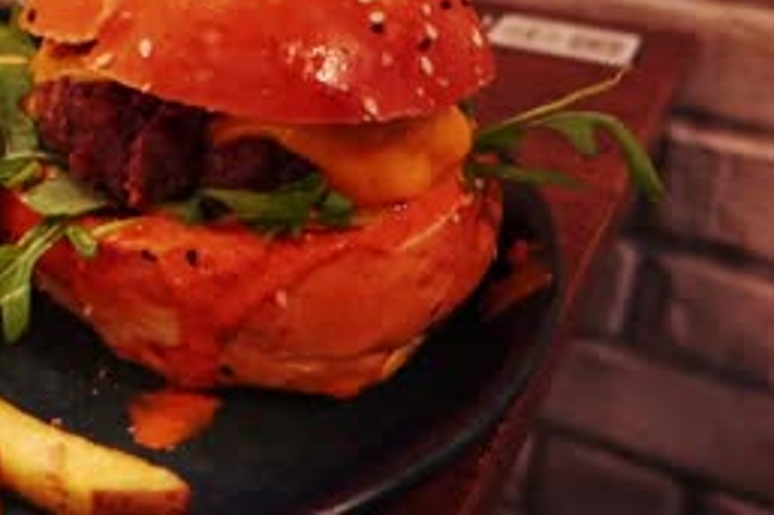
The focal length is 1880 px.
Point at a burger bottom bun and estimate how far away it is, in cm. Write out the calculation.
Position in the image: (281, 290)
Opposite edges: (52, 296), (492, 260)
Size in the image = √((492 − 52)² + (296 − 260)²) = 441 px
Real size ≈ 9.5 cm
Depth = focal length × real size ÷ size in the image = 1880 × 9.5 ÷ 441 = 40.5 cm
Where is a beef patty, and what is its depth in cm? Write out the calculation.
Position in the image: (152, 146)
Opposite edges: (31, 109), (308, 173)
Size in the image = √((308 − 31)² + (173 − 109)²) = 284 px
Real size ≈ 6.3 cm
Depth = focal length × real size ÷ size in the image = 1880 × 6.3 ÷ 284 = 41.7 cm
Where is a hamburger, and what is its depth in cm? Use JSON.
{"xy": [260, 134], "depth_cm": 40.7}
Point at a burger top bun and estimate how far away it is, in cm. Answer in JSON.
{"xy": [263, 7], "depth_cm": 40.0}
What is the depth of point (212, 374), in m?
0.409
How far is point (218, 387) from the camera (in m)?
0.412
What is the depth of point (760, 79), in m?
0.562
